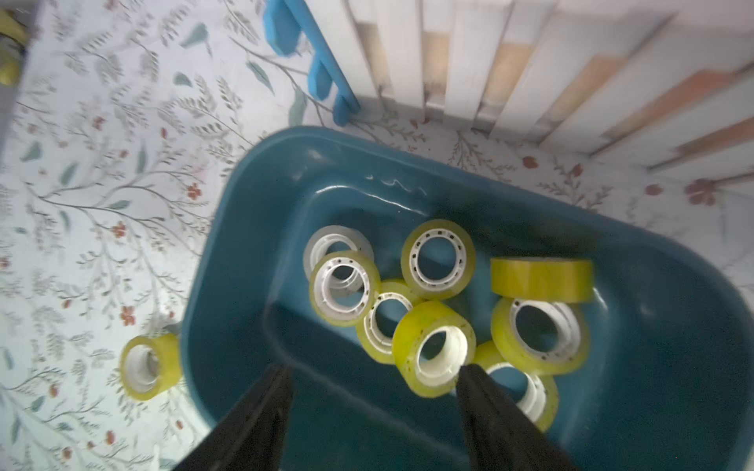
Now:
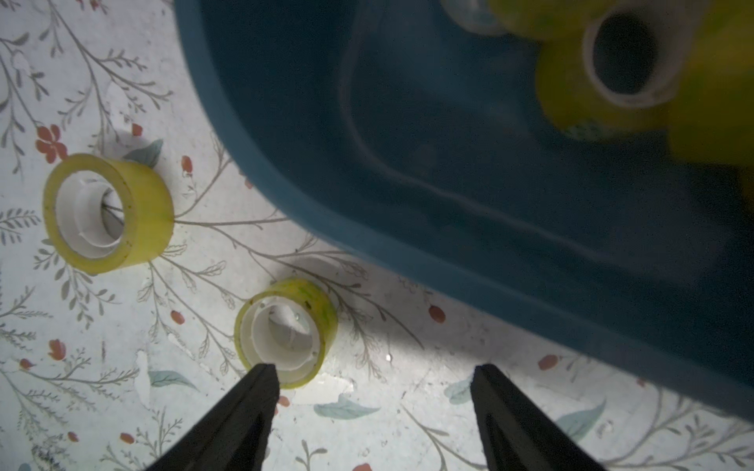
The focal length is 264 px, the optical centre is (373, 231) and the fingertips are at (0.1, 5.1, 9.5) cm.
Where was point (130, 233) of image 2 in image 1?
[161, 375]
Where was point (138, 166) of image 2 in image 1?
[169, 336]
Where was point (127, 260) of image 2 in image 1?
[158, 391]
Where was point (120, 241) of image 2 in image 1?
[156, 380]
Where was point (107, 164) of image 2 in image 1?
[154, 342]
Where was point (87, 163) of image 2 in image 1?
[144, 341]
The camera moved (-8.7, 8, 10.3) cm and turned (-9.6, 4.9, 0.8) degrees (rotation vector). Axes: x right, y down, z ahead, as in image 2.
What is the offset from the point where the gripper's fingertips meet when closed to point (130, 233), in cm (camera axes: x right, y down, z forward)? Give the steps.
Match in image 1: (161, 375)
Lens distortion: small, but non-square pixels can throw off triangulation
Estimated depth ≈ 11.5 cm
Right of the camera = (x - centre x) · depth / focal length = (130 - 373) · 11.5 / 264 = -10.6 cm
Down from the camera = (y - centre y) · depth / focal length = (233 - 231) · 11.5 / 264 = 0.1 cm
From the fingertips = (right, down, depth) - fingertips = (-10.6, 0.1, 11.5) - (0.1, 5.1, 9.5) = (-10.7, -5.0, 2.0) cm
Between the fingers? no
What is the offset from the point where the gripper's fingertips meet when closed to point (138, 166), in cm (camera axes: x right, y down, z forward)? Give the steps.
Match in image 1: (169, 336)
Lens distortion: small, but non-square pixels can throw off triangulation
Estimated depth ≈ 12.3 cm
Right of the camera ≈ -11.0 cm
Down from the camera ≈ -2.8 cm
From the fingertips = (right, down, depth) - fingertips = (-11.0, -2.8, 12.3) - (0.1, 5.1, 9.5) = (-11.1, -7.9, 2.8) cm
Between the fingers? no
